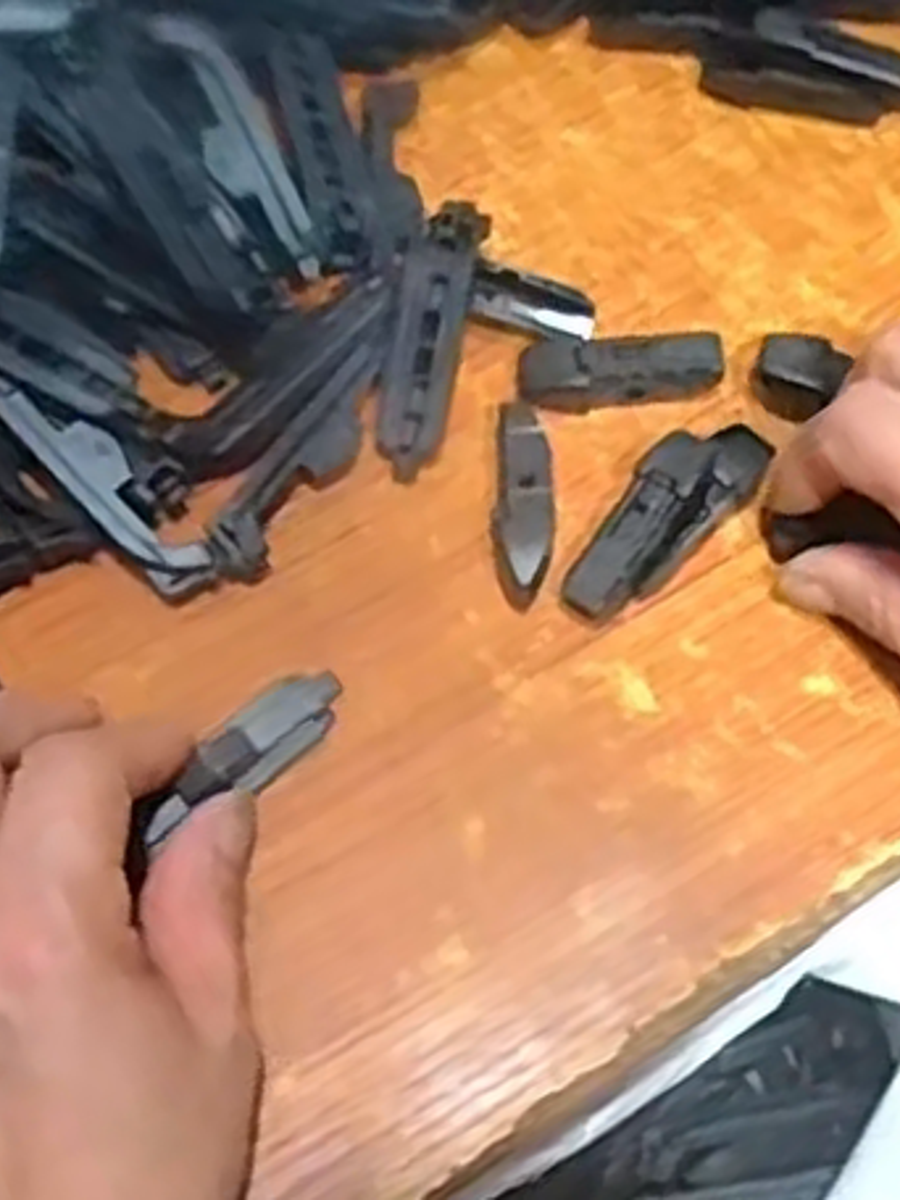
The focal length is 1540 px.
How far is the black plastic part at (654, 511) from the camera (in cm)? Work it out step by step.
Edge pixels: (565, 605), (748, 427)
True size ≈ 6.5 cm
Apparent size = √((748 − 565)² + (605 − 427)²) = 255 px
Distance = focal length × true size ÷ apparent size = 1540 × 6.5 ÷ 255 = 39.3 cm
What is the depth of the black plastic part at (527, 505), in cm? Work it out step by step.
Edge pixels: (520, 399), (520, 610)
True size ≈ 5.4 cm
Apparent size = 610 − 399 = 211 px
Distance = focal length × true size ÷ apparent size = 1540 × 5.4 ÷ 211 = 39.4 cm
